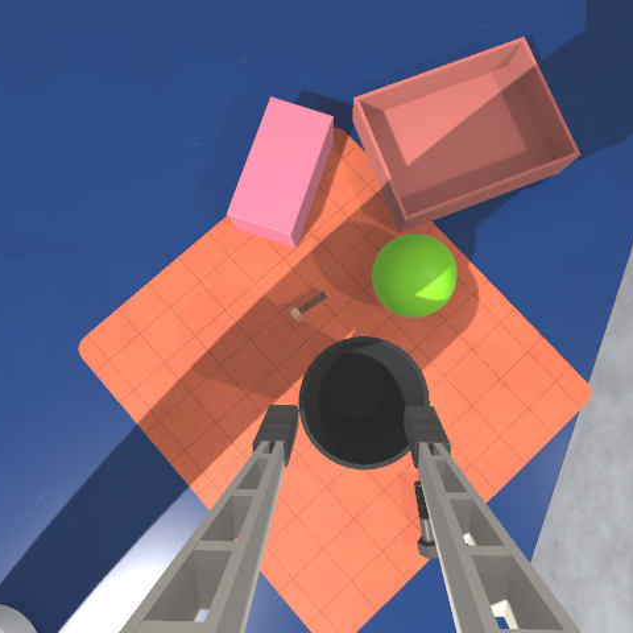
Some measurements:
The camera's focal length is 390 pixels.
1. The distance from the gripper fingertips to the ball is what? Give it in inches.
6.7 inches.
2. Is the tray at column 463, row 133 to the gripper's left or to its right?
Right.
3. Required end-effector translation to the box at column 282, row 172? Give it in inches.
Left 2.2 inches, then up 4.0 inches, then forward 8.5 inches.
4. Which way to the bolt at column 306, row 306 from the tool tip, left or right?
Left.
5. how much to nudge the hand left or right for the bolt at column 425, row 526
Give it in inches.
Right 2.3 inches.
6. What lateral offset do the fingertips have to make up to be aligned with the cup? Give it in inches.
Right 0.3 inches.
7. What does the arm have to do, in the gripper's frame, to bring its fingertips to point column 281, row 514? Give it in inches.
Left 2.2 inches, then down 6.8 inches, then forward 6.2 inches.
